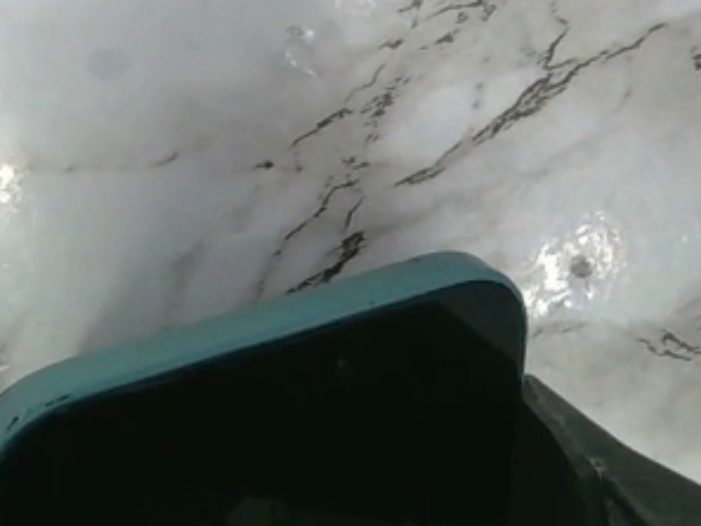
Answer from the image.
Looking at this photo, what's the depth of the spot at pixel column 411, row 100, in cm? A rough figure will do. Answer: Roughly 15 cm
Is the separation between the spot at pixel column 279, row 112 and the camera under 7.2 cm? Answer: No
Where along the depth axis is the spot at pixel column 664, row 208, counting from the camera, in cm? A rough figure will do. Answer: Roughly 16 cm
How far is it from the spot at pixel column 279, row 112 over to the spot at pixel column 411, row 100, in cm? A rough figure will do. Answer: Roughly 2 cm
